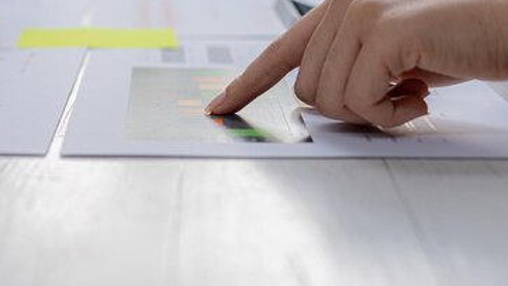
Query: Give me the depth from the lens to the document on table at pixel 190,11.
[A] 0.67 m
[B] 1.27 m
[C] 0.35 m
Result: B
